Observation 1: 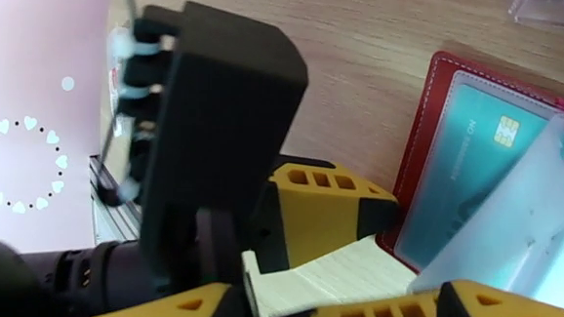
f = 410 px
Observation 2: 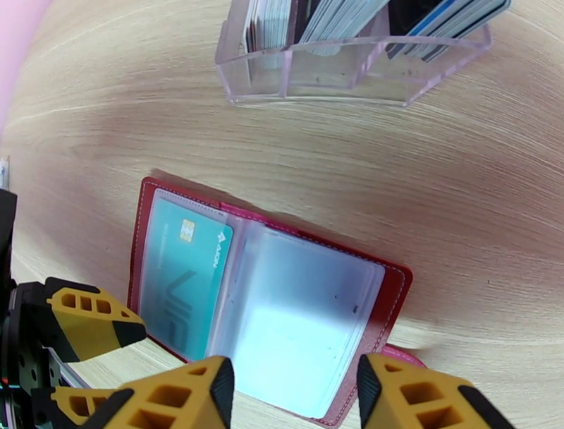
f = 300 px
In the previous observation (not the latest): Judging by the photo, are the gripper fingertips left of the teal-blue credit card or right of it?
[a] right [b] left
[b]
